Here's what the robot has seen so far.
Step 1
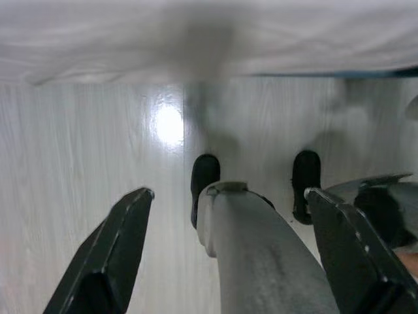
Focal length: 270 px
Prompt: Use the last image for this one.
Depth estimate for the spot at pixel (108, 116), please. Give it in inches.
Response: ~23.9 inches.

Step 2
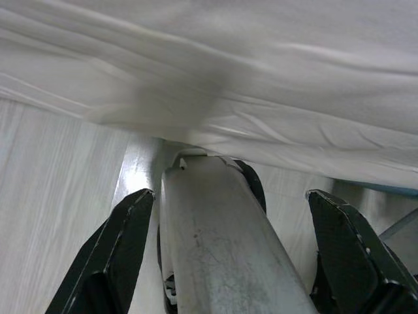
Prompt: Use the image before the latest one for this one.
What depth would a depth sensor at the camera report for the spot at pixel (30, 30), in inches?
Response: ~7.2 inches.

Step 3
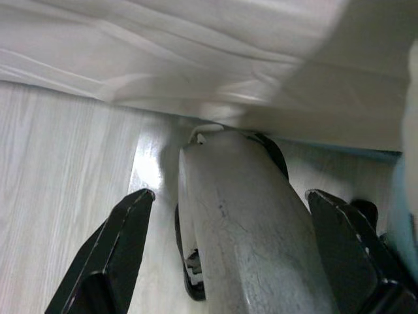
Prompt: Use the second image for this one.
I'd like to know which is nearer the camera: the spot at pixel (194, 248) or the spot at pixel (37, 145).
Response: The spot at pixel (194, 248).

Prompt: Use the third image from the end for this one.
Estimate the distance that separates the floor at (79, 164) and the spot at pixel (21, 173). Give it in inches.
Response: ~5.2 inches.

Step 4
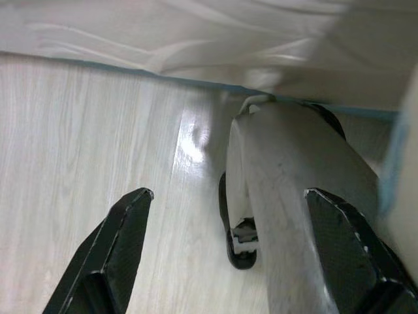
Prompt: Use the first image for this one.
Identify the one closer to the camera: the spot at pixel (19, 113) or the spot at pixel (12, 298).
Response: The spot at pixel (19, 113).

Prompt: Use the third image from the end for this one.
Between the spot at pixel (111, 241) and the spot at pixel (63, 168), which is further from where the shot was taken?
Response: The spot at pixel (63, 168).

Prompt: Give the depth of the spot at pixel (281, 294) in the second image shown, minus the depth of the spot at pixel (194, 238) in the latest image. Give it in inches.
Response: -17.1 inches.

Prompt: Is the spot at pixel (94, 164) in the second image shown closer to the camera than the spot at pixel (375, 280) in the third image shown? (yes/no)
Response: No.

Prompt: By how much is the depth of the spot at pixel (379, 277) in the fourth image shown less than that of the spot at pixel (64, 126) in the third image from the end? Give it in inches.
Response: 16.2 inches.

